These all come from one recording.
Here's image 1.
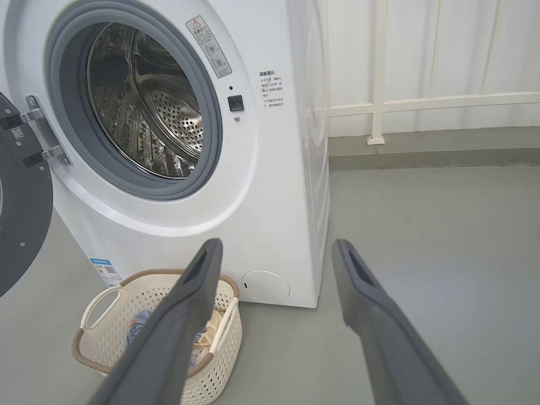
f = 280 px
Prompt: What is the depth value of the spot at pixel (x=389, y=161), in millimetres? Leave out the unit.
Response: 1130

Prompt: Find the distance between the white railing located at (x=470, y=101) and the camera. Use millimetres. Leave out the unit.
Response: 1024

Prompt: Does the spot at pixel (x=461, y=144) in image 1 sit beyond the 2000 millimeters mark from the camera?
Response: no

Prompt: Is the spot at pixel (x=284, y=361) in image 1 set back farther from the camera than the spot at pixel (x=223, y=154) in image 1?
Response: yes

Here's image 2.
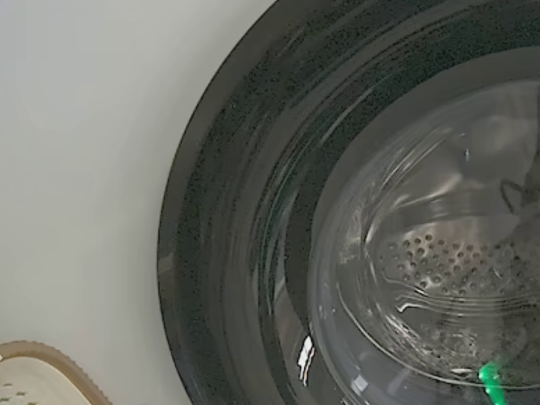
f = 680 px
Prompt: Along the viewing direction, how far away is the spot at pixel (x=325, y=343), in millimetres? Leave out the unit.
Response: 500

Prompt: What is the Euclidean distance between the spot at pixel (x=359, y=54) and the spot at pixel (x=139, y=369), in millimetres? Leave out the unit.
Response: 298

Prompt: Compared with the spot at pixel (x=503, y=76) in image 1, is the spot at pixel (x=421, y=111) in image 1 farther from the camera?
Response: yes

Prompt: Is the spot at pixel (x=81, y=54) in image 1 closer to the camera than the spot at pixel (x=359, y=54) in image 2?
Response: no

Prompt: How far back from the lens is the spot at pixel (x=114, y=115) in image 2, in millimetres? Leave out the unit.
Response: 438

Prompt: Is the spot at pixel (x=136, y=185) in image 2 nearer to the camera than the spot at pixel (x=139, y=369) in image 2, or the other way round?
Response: spot at pixel (x=136, y=185) in image 2

